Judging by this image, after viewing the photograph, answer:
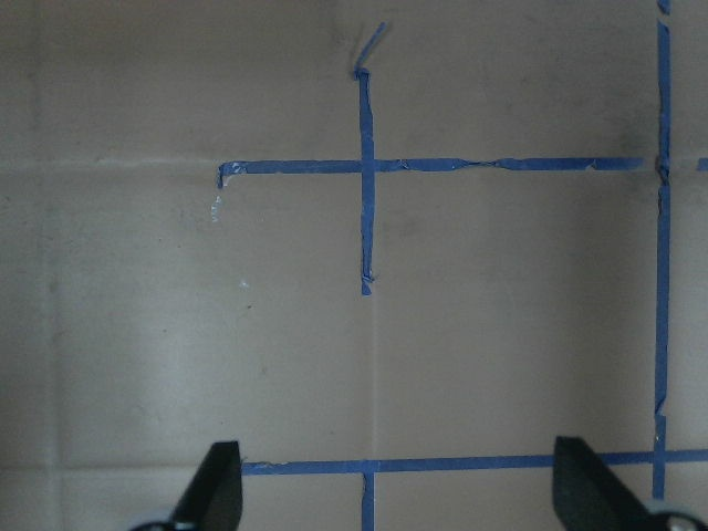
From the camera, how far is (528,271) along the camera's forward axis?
0.411 meters

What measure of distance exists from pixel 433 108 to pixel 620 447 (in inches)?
12.42

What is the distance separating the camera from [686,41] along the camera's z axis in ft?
1.338

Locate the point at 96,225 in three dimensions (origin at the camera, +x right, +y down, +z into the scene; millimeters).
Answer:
(-205, -29, 397)

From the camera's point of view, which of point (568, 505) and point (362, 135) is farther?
point (362, 135)

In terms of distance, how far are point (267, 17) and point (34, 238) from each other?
0.816 ft

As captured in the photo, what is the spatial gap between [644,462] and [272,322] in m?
0.327

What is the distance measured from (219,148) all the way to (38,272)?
17.1 centimetres

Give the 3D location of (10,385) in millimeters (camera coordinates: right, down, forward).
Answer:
(-275, 97, 399)

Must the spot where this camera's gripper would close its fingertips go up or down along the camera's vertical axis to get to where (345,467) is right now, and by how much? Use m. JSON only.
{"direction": "down", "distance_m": 0.105}

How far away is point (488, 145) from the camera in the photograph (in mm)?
406

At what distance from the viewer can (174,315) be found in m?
0.402

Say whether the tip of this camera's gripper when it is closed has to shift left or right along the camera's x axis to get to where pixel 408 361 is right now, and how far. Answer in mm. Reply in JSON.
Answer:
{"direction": "right", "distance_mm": 28}

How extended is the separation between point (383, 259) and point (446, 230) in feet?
0.181

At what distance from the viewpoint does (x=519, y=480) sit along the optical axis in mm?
418

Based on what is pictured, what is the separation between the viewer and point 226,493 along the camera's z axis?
129mm

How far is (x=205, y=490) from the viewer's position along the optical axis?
11.7 cm

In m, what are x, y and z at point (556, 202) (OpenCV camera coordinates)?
(0.157, -0.047, 0.410)

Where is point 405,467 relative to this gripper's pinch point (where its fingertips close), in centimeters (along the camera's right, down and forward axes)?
(2.5, 10.6, 25.4)

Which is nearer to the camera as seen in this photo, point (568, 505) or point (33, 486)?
point (568, 505)

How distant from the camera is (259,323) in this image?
40.5 cm

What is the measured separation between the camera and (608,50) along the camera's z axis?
1.332ft

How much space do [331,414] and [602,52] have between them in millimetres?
361

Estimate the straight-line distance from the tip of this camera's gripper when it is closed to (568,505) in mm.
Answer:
51

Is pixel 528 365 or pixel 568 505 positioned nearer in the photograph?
pixel 568 505
